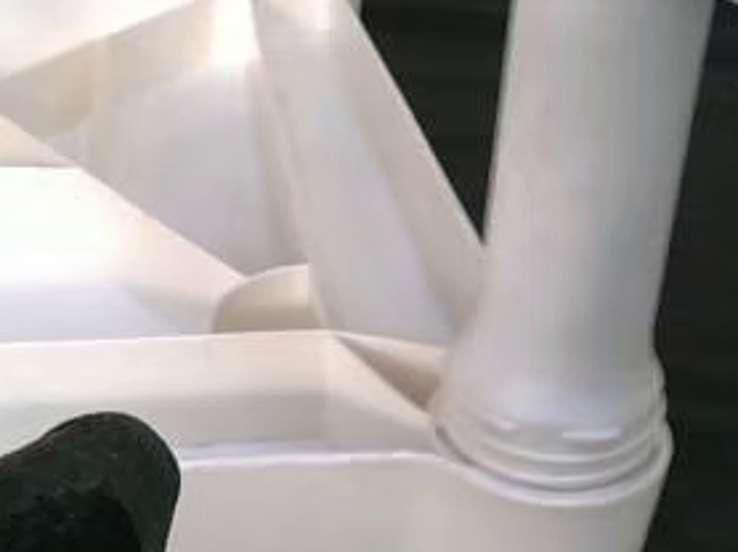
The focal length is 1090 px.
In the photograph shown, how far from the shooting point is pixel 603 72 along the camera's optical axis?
214mm

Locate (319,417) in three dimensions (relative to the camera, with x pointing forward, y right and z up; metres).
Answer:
(0.284, -0.013, -0.037)

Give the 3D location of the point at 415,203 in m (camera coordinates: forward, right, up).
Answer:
(0.359, 0.015, 0.024)

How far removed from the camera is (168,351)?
271 mm

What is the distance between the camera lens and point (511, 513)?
260 millimetres

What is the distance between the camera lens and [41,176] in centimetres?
33.4

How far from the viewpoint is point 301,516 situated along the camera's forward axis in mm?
257

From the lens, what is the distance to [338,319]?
31.2cm

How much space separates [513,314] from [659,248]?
0.122ft

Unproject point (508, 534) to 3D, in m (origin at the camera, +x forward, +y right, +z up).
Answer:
(0.261, 0.034, -0.063)

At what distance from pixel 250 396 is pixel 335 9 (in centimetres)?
31.3

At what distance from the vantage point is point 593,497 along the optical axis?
261mm

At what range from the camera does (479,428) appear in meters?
0.262

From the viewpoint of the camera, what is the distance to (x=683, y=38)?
0.699 ft

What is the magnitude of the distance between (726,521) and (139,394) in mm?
157
